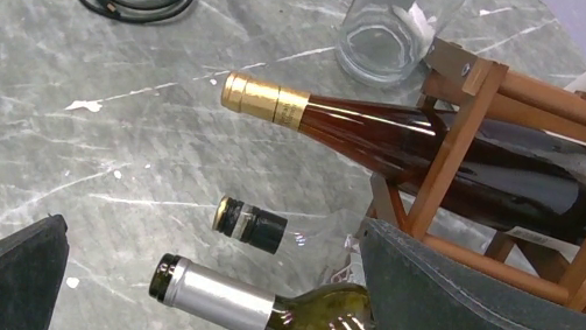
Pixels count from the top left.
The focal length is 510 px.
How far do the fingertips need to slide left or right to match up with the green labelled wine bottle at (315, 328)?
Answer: 51 millimetres to the right
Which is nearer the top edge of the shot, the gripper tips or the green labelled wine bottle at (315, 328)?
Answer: The gripper tips
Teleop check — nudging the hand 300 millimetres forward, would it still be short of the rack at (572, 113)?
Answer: Nope
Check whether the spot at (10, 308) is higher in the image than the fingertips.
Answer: Nope
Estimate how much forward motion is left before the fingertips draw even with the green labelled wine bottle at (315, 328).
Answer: Approx. 29 millimetres
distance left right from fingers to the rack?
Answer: 195 millimetres to the right
